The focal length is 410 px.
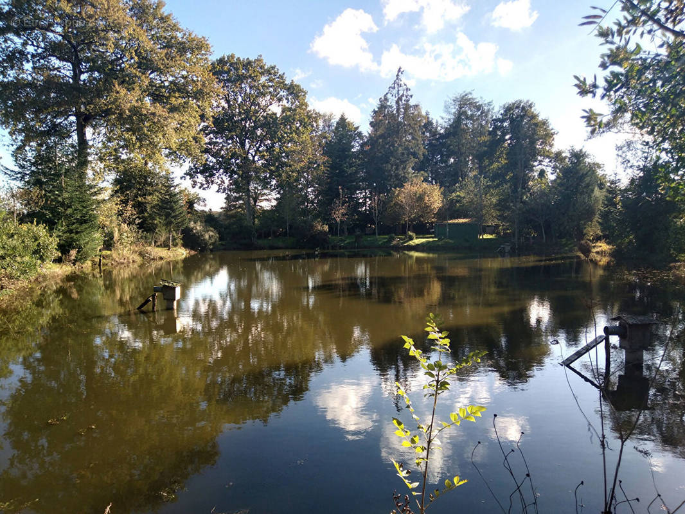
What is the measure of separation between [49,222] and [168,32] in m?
13.3

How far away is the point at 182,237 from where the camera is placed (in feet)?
126

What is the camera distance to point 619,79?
5086 mm

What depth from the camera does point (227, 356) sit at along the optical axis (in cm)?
809

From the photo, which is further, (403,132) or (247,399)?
(403,132)

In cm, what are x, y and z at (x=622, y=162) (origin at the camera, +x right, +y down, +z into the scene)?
(2104, -711, 3073)

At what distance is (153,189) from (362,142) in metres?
26.5

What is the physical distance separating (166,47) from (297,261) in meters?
15.7

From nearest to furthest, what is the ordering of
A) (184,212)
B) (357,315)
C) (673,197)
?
(673,197), (357,315), (184,212)

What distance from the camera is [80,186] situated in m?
22.0

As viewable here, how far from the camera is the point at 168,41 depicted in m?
24.7

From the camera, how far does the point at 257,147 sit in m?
46.6

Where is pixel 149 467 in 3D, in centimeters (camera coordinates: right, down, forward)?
(-207, 225, 438)

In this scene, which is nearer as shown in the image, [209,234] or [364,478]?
[364,478]

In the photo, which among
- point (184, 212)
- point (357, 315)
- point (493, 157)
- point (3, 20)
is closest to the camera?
point (357, 315)

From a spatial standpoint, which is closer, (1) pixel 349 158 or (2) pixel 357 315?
(2) pixel 357 315

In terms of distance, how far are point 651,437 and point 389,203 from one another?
3932cm

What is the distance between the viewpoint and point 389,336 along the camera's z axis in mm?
9484

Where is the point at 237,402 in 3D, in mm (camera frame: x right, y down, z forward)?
(-1543, 2137, 6016)

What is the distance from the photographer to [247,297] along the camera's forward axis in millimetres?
14844

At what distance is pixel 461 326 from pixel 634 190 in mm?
18174

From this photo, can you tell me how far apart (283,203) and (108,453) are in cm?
4115

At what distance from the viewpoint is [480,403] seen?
5.84 metres
